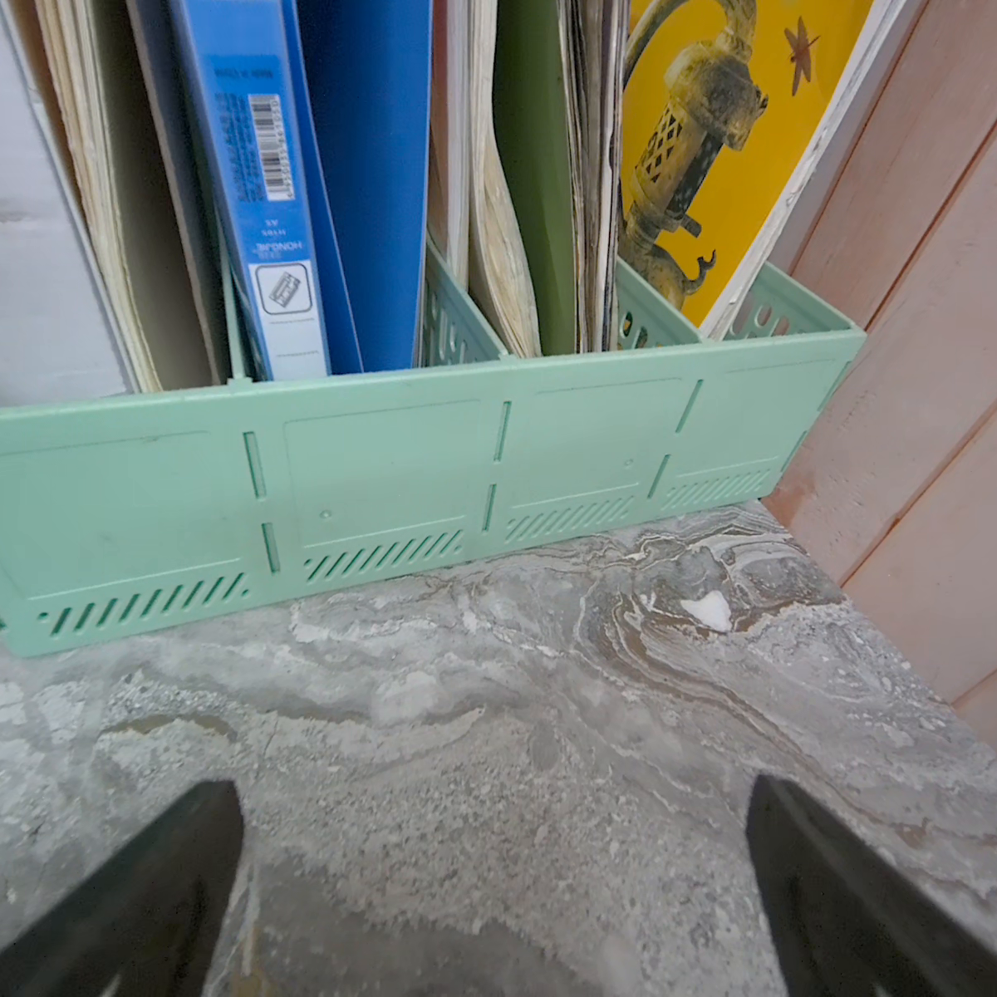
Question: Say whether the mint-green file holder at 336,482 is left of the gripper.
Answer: Yes.

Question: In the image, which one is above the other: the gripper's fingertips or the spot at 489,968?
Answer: In the image, the gripper's fingertips are above the spot at 489,968.

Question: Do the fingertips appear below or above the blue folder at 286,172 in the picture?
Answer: In the picture, the fingertips are below the blue folder at 286,172.

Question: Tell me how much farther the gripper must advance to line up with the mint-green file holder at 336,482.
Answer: Roughly 10.1 centimeters ahead of the tips.

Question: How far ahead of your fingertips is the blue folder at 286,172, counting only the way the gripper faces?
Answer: 9.2 centimeters.

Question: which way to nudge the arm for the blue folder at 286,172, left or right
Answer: Left!

